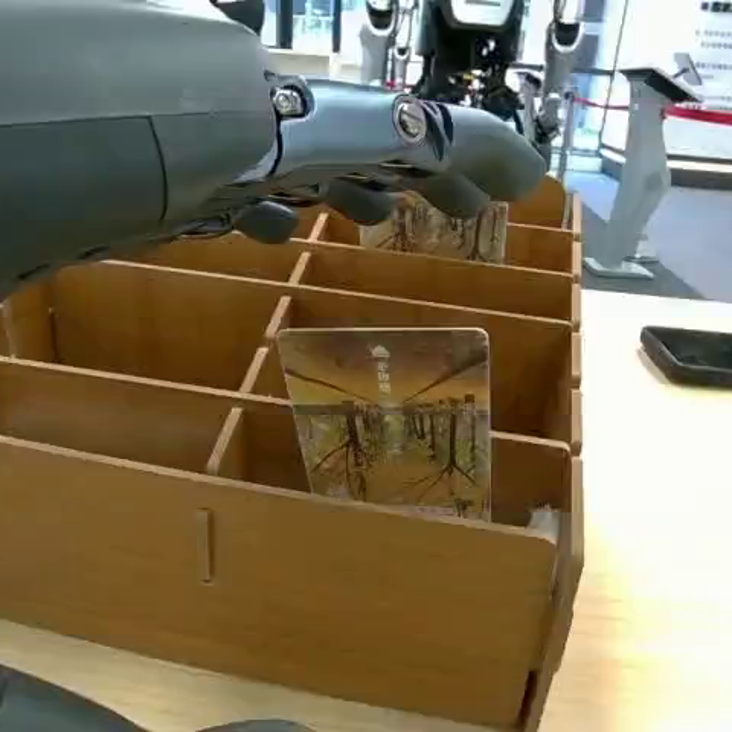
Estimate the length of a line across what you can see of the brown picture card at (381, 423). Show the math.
True size: about 5.1 cm
Edge pixels: (295, 423), (490, 423)
Size in pixels = 490 - 295 = 195 px
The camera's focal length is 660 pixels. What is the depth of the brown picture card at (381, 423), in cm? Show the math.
Depth = focal length * true size / size in pixels = 660 * 5.1 / 195 = 17.3 cm
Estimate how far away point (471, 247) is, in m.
0.233
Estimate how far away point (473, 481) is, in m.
0.179
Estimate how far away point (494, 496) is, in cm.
18.7
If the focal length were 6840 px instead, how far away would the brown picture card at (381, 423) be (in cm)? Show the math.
Depth = focal length * true size / size in pixels = 6840 * 5.1 / 195 = 178.9 cm
